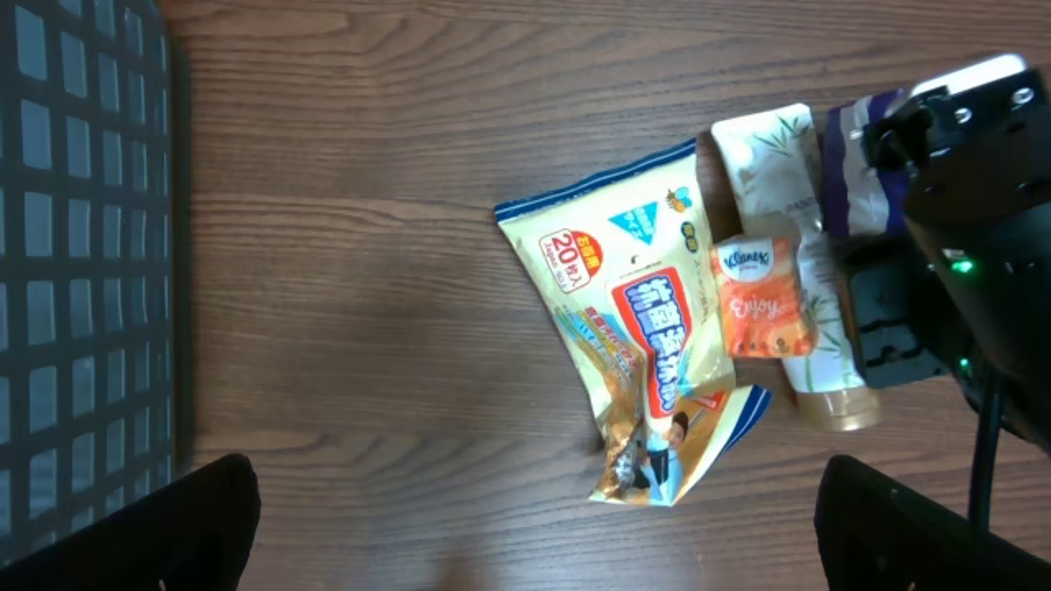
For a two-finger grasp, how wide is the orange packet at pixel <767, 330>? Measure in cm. 4.8 cm
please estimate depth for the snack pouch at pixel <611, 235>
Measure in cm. 32.9 cm
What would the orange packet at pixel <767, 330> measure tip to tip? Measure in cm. 7.2 cm
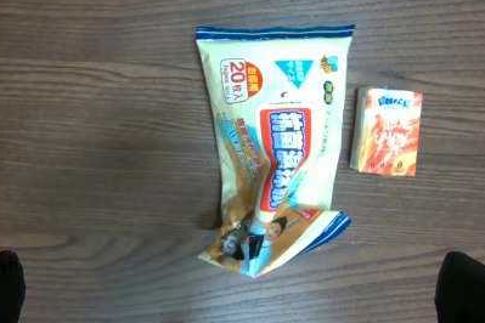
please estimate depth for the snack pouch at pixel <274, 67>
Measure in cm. 32.7 cm
